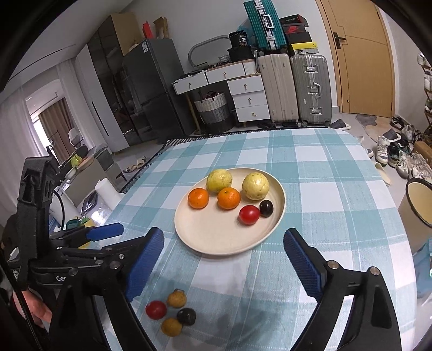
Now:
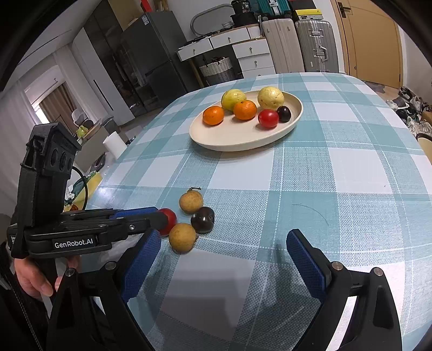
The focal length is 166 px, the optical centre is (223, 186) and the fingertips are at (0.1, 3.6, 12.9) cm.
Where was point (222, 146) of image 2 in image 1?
[202, 248]
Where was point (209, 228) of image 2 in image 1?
[192, 324]
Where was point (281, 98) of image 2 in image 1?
[265, 189]
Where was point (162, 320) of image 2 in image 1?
out of view
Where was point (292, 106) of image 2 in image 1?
[276, 195]
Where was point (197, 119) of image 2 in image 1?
[183, 200]
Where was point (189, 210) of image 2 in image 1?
[175, 306]
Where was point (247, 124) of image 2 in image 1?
[230, 214]
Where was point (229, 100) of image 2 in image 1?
[214, 184]
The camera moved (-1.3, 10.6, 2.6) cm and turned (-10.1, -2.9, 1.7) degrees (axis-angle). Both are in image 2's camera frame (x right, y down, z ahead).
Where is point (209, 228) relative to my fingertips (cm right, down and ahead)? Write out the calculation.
Same point in image 1: (192, 324)
Lens distortion: too large to triangulate
Depth by eye ≈ 16.1 cm
Right of the camera = (x − centre x) × depth / focal length = (209 − 223) × 16.1 / 166 = -1.4 cm
Down from the camera = (y − centre y) × depth / focal length = (228 − 186) × 16.1 / 166 = 4.1 cm
From the fingertips = (right, down, depth) − fingertips = (-1.4, 4.1, 16.1) − (0.1, 3.6, 12.9) = (-1.5, 0.5, 3.2) cm
Would the fingertips close on that exact spot? no
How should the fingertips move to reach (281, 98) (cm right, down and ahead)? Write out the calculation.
Same point in image 1: (265, 189)
Lens distortion: too large to triangulate
Depth by eye ≈ 24.6 cm
Right of the camera ≈ 10.0 cm
Down from the camera ≈ -15.4 cm
From the fingertips = (right, down, depth) − fingertips = (10.0, -15.4, 24.6) − (0.1, 3.6, 12.9) = (9.9, -19.0, 11.7) cm
Would the fingertips close on that exact spot? no
